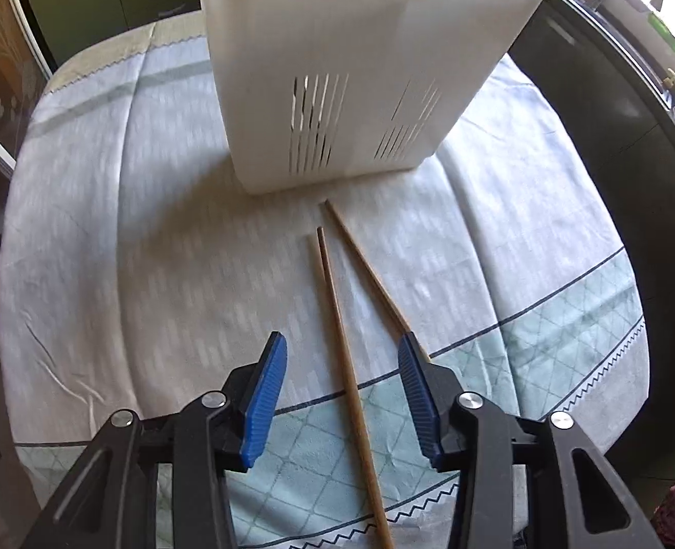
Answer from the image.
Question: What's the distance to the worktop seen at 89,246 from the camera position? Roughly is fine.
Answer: Depth: 16 centimeters.

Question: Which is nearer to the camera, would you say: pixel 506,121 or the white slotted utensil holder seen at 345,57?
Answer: Going with the white slotted utensil holder seen at 345,57.

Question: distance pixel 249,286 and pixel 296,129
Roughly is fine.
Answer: Somewhere around 9 centimeters.

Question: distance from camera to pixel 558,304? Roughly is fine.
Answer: Close to 21 centimeters.

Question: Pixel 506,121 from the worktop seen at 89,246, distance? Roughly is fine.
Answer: It comes to 38 centimeters.

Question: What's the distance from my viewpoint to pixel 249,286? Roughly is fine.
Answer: About 18 centimeters.

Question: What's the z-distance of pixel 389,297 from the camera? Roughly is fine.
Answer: Estimated at 18 centimeters.

